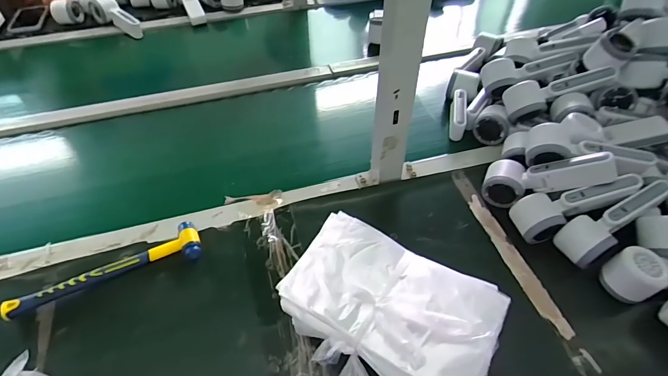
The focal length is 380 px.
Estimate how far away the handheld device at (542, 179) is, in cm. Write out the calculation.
Endpoints: (481, 189), (614, 155)
Physical size: about 19.5 cm
Size in pixels = sqrt((614 - 481)^2 + (189 - 155)^2) = 137 px
Depth = focal length * physical size / size in pixels = 380 * 19.5 / 137 = 54.1 cm
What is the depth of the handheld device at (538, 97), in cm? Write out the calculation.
Endpoints: (506, 111), (614, 68)
Physical size: about 19.1 cm
Size in pixels = sqrt((614 - 506)^2 + (111 - 68)^2) = 116 px
Depth = focal length * physical size / size in pixels = 380 * 19.1 / 116 = 62.6 cm
